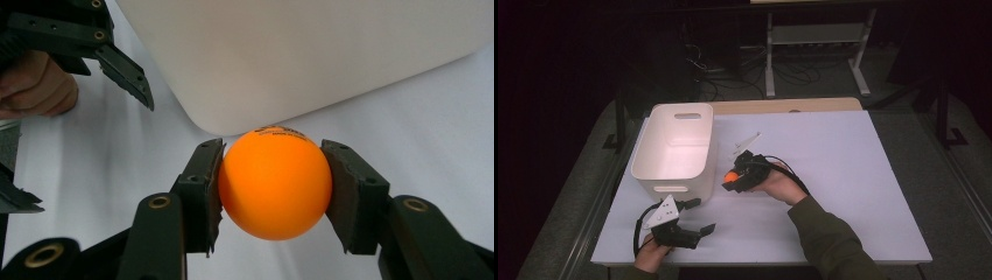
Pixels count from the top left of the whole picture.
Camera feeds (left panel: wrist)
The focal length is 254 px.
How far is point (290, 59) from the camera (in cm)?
13.2
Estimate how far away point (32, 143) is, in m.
0.214
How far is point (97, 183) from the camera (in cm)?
19.1
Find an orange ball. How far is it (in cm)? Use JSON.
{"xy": [274, 184], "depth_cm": 6.6}
